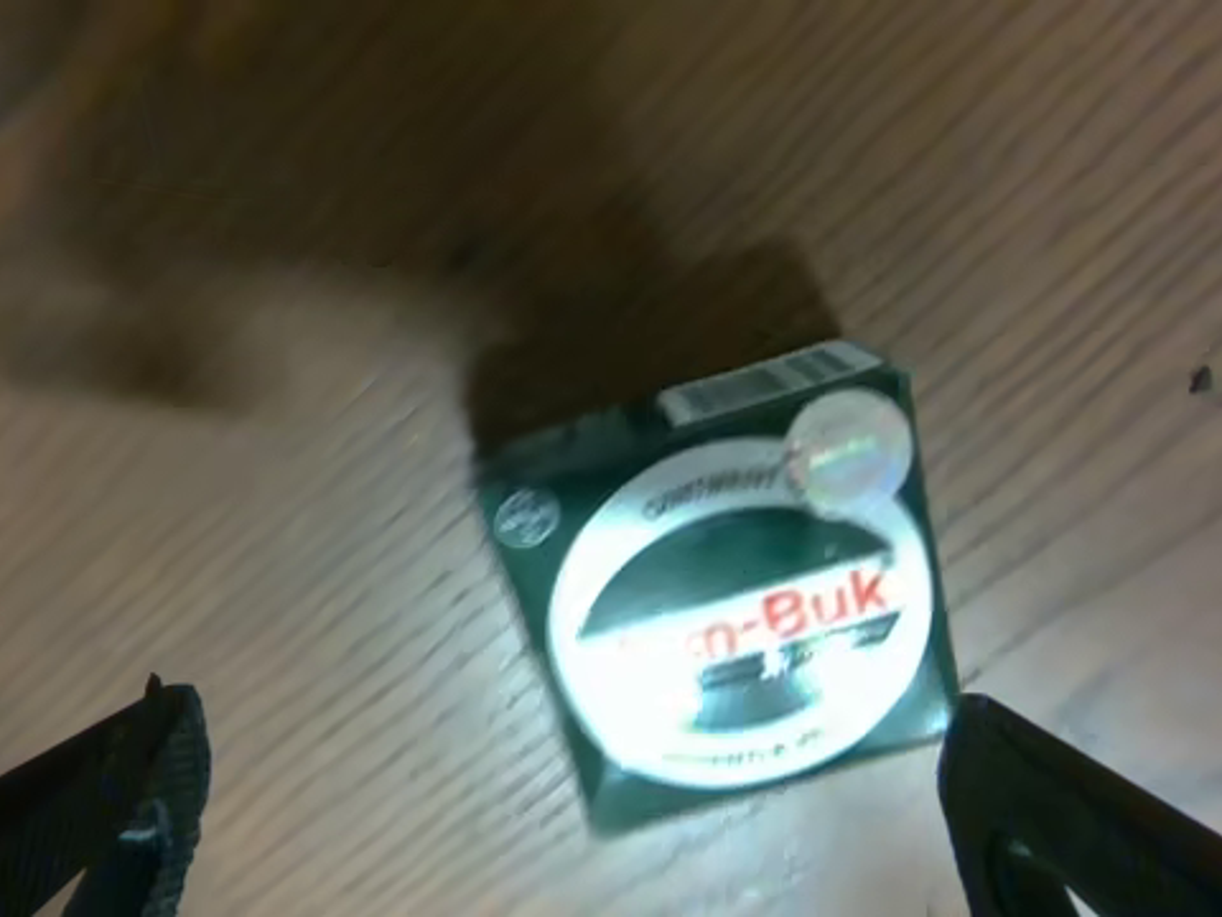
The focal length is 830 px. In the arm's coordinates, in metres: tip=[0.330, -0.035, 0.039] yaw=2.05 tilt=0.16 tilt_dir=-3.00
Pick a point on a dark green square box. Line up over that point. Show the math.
Dark green square box: at (721, 592)
Going straight down, the gripper lands at: (563, 652)
Error right in the image ≈ 0.022 m
Error up in the image ≈ 0.010 m
Image right, in the arm's axes = (cos(yaw), sin(yaw)) = (cos(2.05), sin(2.05)) = (-0.461, 0.887)
Image up, in the arm's axes = (-sin(yaw), cos(yaw)) = (-0.887, -0.461)
Move = error right · image right + error up · image up = 0.022 · (-0.461, 0.887) + 0.010 · (-0.887, -0.461) = (-0.019, 0.015) m
New position = tip + move = (0.330, -0.035) + (-0.019, 0.015) = (0.311, -0.020) m
Distance to move = √((-0.019)² + 0.015²) = 0.024 m
Lined up already (within 0.02 m)? 0.024 ≥ 0.02, so no
